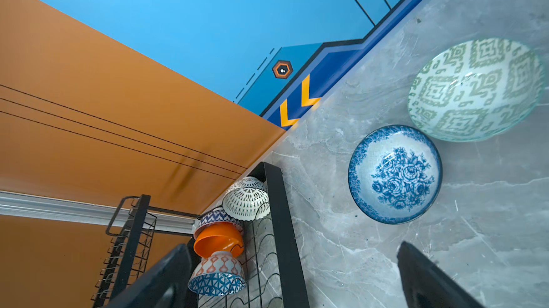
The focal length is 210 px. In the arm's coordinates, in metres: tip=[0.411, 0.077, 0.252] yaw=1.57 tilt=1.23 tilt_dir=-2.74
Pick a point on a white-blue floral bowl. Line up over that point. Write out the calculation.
White-blue floral bowl: at (395, 168)
Going straight down, the gripper lands at: (454, 268)
Gap right in the picture ≈ -0.029 m
Gap up in the picture ≈ 0.120 m
Picture right, in the arm's axes = (cos(yaw), sin(yaw)) = (cos(1.57), sin(1.57)) = (0.001, 1.000)
Picture up, in the arm's axes = (-sin(yaw), cos(yaw)) = (-1.000, 0.001)
Move = gap right * picture right + gap up * picture up = -0.029 * (0.001, 1.000) + 0.120 * (-1.000, 0.001) = (-0.120, -0.029) m
Goal = tip + move = (0.411, 0.077) + (-0.120, -0.029) = (0.291, 0.048) m
Length of the move = sqrt((-0.120)^2 + (-0.029)^2) = 0.123 m
Lined up before moving (within 0.02 m)? 0.123 >= 0.02, so no
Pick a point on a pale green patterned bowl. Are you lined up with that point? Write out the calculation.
Pale green patterned bowl: at (478, 88)
Going straight down, the gripper lands at: (454, 268)
Gap right in the picture ≈ 0.096 m
Gap up in the picture ≈ 0.177 m
Picture right, in the arm's axes = (cos(yaw), sin(yaw)) = (cos(1.57), sin(1.57)) = (0.001, 1.000)
Picture up, in the arm's axes = (-sin(yaw), cos(yaw)) = (-1.000, 0.001)
Move = gap right * picture right + gap up * picture up = 0.096 * (0.001, 1.000) + 0.177 * (-1.000, 0.001) = (-0.177, 0.096) m
Goal = tip + move = (0.411, 0.077) + (-0.177, 0.096) = (0.234, 0.173) m
Length of the move = sqrt((-0.177)^2 + 0.096^2) = 0.201 m
Lined up (within 0.02 m)? 0.201 >= 0.02, so no
